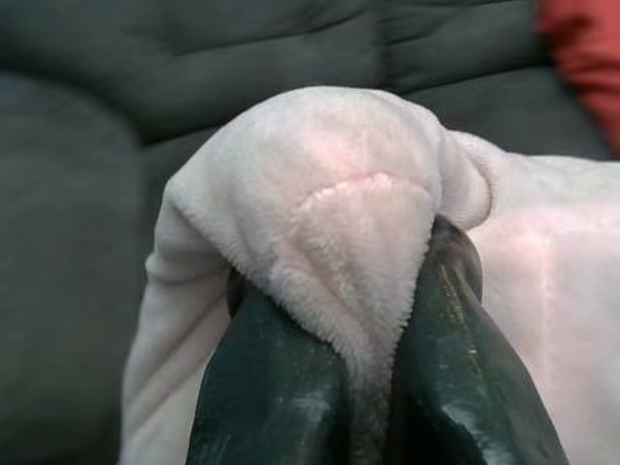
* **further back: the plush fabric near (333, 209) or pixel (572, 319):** pixel (572, 319)
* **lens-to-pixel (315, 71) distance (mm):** 888
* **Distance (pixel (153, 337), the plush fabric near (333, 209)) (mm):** 73
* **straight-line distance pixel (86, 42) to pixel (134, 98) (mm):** 103
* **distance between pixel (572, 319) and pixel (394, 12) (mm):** 903
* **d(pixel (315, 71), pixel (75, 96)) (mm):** 371
